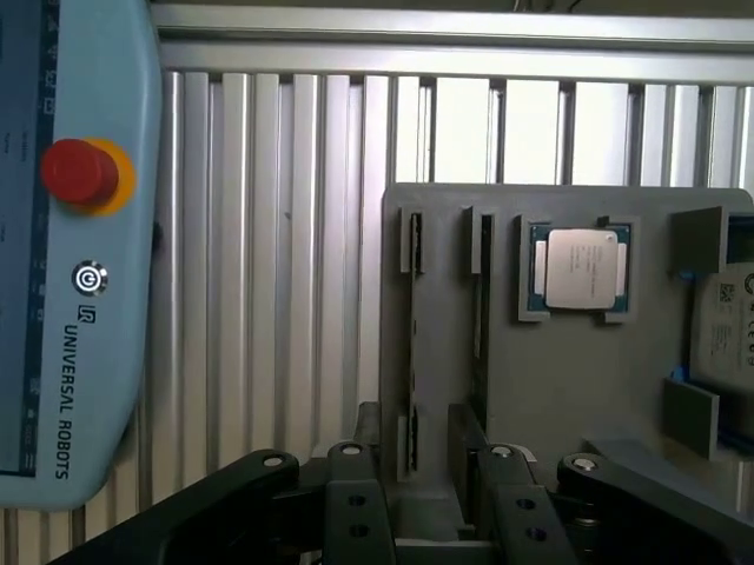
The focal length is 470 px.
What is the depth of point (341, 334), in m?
0.27
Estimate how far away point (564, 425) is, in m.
0.26
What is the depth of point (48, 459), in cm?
23.4
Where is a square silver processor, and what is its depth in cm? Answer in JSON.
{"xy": [582, 277], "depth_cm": 24.5}
